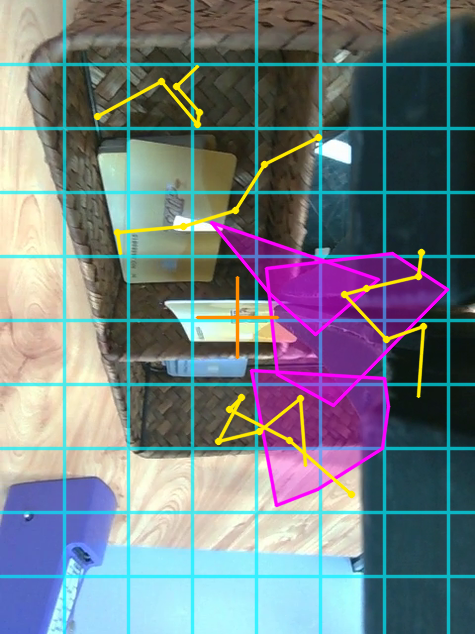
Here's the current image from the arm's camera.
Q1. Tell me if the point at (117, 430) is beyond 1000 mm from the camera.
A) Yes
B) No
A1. B

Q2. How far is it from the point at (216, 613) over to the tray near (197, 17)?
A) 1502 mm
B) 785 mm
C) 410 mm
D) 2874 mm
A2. B

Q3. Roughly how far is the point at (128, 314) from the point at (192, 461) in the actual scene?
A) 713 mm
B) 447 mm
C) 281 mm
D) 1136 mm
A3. C

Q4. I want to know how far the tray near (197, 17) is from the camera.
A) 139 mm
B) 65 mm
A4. A

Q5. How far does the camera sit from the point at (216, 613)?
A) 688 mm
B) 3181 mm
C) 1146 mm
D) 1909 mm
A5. A

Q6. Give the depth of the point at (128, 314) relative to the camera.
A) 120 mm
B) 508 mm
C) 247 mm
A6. C

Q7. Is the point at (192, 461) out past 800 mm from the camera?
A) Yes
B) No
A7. B

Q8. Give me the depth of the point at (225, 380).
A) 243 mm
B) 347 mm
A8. B

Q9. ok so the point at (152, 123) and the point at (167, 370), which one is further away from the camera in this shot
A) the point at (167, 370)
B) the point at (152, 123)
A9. A

